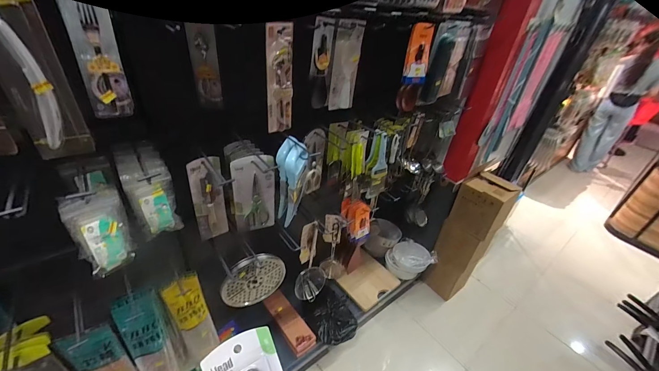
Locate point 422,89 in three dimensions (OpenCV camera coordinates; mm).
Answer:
(334, -345, 1031)

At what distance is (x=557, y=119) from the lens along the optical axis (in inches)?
70.32

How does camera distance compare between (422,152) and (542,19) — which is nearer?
(542,19)

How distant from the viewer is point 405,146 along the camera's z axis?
1196 mm

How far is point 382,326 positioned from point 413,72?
4.711ft

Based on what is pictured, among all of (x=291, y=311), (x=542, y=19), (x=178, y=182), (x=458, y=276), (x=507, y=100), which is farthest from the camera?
(x=458, y=276)

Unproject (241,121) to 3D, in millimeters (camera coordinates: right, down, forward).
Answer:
(-253, -186, 827)

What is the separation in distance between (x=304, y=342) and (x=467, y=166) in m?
1.12

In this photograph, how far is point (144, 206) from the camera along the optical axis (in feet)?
1.99

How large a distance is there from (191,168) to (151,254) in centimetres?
39.5

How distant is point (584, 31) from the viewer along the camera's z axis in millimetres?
1330

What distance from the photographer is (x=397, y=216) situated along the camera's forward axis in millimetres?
1736

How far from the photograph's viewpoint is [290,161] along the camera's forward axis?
77.7cm

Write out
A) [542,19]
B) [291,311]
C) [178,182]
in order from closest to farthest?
1. [178,182]
2. [542,19]
3. [291,311]

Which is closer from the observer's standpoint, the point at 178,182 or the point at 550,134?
the point at 178,182

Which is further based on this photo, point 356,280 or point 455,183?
point 356,280

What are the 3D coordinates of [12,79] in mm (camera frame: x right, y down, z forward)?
(-437, -145, 395)

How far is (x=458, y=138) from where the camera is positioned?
132.6cm

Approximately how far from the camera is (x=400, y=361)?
5.427 ft

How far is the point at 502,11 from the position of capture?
1.03 metres

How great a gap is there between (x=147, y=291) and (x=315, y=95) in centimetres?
69.9

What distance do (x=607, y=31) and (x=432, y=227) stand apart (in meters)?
1.25

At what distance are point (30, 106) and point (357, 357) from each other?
1891mm
